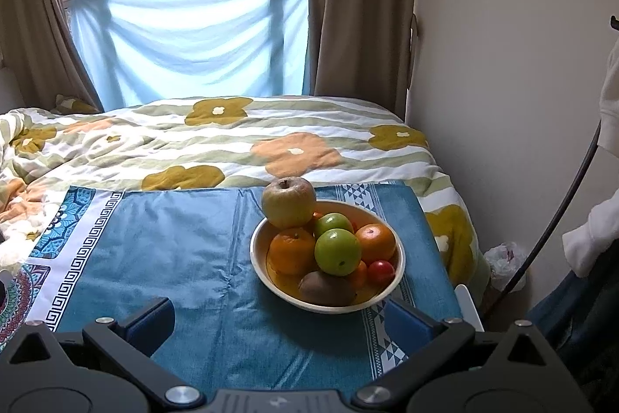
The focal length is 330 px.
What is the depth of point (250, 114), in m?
1.282
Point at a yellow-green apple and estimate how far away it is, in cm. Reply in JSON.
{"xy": [289, 202], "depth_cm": 41.2}
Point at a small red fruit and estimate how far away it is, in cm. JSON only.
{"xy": [381, 272], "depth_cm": 38.3}
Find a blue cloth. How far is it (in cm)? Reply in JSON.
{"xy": [185, 252], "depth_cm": 46.1}
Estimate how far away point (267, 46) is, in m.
1.564
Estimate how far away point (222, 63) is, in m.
1.600
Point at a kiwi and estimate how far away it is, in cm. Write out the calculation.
Location: (327, 289)
Edge pixels: (300, 282), (353, 298)
Apparent size = √((353 - 300)² + (298 - 282)²) = 55 px
Physical size ≈ 6.5 cm
Distance = focal length × physical size / apparent size = 330 × 6.5 / 55 = 39.0 cm
